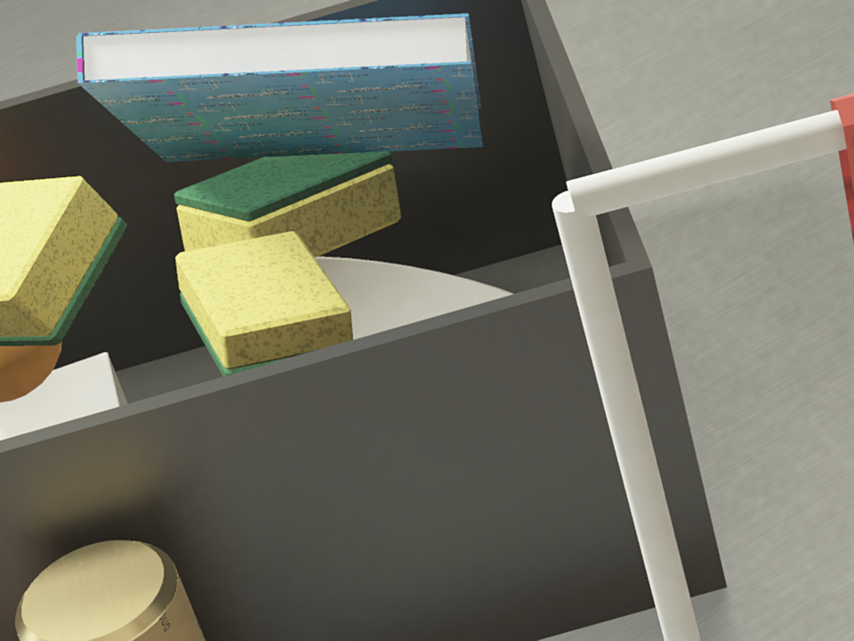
camera range to the book at 289,86 (cm) = 96
the point at 399,320 depth (cm) = 119
the sponge at 293,201 z-depth (cm) = 111
depth to the point at 172,267 (cm) = 124
direct distance the book at 289,86–the point at 399,320 (cm) = 25
distance camera to the point at 286,534 (cm) = 97
deeper of the point at 60,507 and the point at 499,254 = point at 499,254
